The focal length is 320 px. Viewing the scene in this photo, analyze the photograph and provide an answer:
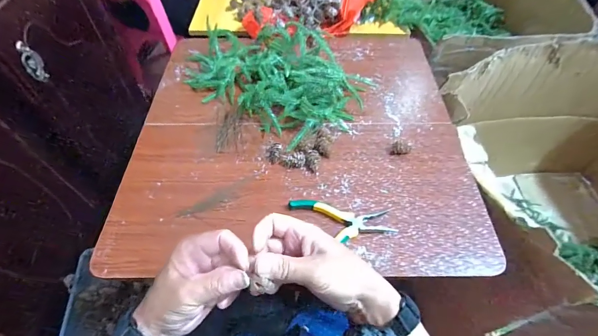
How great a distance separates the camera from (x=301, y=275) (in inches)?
11.89

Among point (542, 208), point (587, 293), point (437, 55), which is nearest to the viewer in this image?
point (587, 293)

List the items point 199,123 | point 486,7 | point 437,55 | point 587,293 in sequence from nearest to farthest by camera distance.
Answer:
point 587,293
point 199,123
point 437,55
point 486,7

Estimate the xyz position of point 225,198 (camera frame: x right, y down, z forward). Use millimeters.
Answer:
(-116, 49, 503)

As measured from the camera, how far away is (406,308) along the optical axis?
1.021 ft

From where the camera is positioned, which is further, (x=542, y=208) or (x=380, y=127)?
(x=542, y=208)

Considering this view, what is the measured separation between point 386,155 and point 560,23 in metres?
1.187

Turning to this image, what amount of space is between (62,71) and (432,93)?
33.49 inches

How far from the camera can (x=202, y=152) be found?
1.825 feet

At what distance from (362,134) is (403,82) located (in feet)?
0.597

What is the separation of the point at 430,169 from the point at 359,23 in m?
0.536

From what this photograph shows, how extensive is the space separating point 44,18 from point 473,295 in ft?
3.567

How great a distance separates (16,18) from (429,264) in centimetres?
88.2

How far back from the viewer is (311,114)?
1.817ft

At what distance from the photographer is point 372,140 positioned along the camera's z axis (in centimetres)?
58.0

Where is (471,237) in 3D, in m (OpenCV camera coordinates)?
(0.256, 0.104, 0.474)

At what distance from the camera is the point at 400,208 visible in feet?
1.628

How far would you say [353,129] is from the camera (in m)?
0.592

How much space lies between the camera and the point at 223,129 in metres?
0.590

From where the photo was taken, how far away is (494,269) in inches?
17.41

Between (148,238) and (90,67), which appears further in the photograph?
(90,67)

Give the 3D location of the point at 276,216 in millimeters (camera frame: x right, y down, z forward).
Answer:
(-24, 52, 343)

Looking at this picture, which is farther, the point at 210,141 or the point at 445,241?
the point at 210,141
